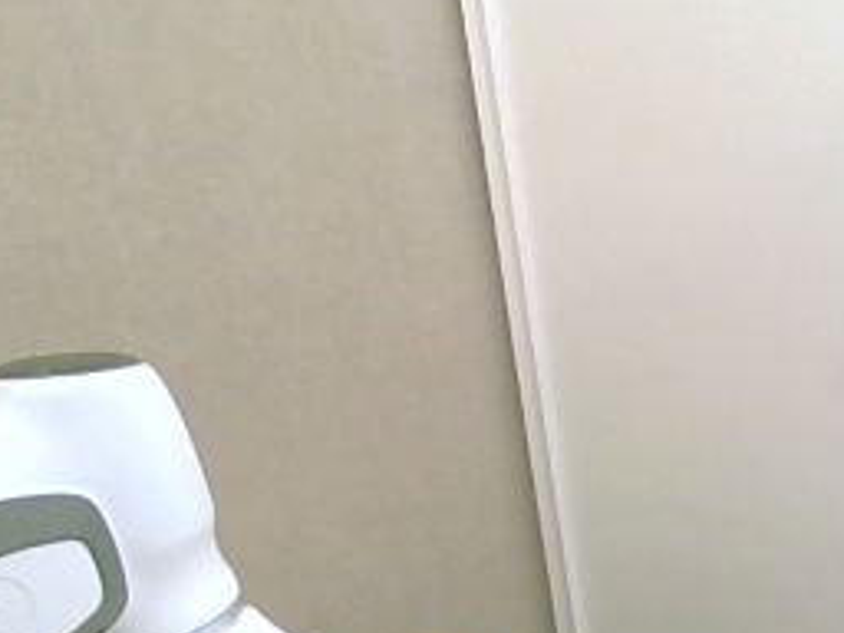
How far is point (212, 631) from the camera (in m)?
0.613
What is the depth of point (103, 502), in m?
0.565
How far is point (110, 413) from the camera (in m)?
0.571
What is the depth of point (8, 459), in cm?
54.5
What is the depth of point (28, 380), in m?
0.561
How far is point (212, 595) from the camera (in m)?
0.615
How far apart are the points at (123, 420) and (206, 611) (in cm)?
9.7
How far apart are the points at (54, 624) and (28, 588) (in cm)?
1.9
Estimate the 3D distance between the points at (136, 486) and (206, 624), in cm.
7.5
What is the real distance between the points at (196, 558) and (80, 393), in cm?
9.3
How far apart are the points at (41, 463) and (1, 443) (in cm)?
1.7
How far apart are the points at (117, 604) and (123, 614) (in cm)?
1.1
